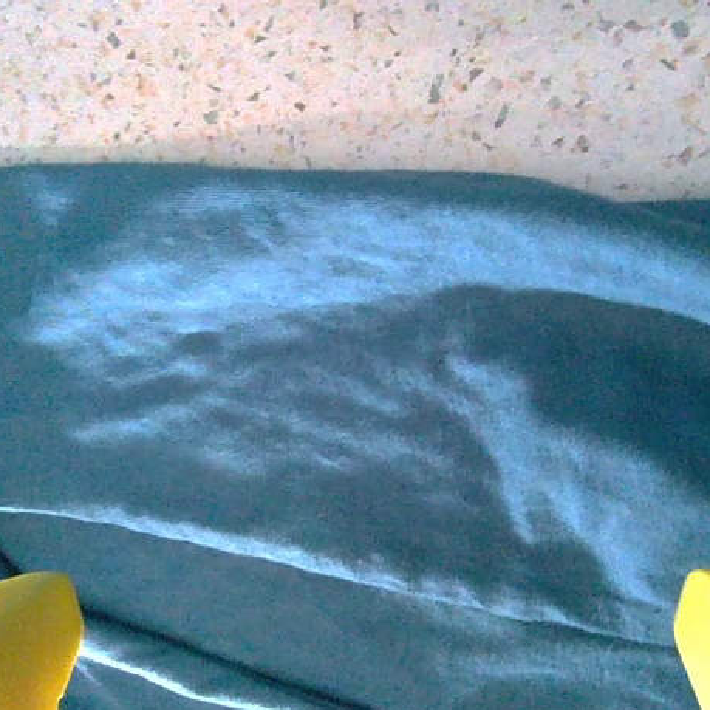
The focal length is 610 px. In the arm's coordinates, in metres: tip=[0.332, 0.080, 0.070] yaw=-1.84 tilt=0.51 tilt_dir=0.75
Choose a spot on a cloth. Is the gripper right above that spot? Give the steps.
Cloth: pixel (334, 418)
Going straight down, the gripper lands at: (480, 477)
Error right in the picture ≈ -0.039 m
Error up in the picture ≈ 0.011 m
Picture right, in the arm's axes = (cos(yaw), sin(yaw)) = (cos(-1.84), sin(-1.84)) = (-0.266, -0.964)
Picture up, in the arm's axes = (-sin(yaw), cos(yaw)) = (0.964, -0.266)
Move = error right × picture right + error up × picture up = -0.039 × (-0.266, -0.964) + 0.011 × (0.964, -0.266) = (0.021, 0.035) m
Goal = tip + move = (0.332, 0.080) + (0.021, 0.035) = (0.353, 0.115) m
Distance to move = √(0.021² + 0.035²) = 0.041 m
Lined up (within 0.02 m)? 0.041 ≥ 0.02, so no
